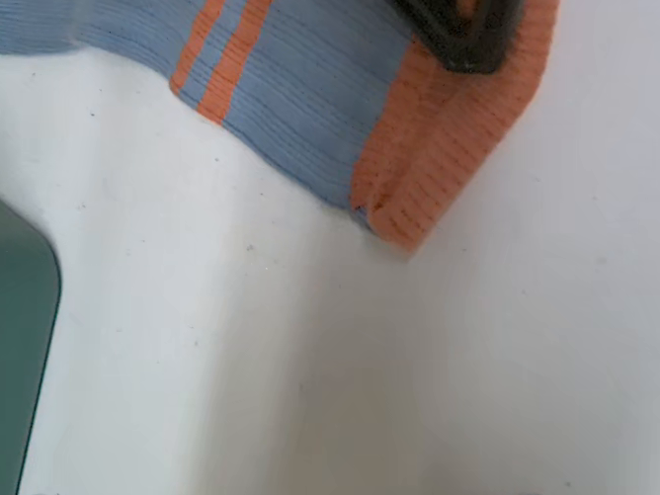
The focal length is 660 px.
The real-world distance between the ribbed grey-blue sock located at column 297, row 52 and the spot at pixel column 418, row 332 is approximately 91 mm.
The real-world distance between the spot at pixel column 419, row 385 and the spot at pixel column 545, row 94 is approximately 89 mm.
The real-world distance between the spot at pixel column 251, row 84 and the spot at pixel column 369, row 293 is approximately 77 mm.
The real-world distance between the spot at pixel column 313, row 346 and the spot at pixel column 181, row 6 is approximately 126 mm.
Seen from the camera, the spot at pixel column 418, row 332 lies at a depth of 208 mm.
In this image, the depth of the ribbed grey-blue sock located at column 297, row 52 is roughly 212 mm.
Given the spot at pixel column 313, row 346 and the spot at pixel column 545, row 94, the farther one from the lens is the spot at pixel column 313, row 346.
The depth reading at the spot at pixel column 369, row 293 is 215 mm.
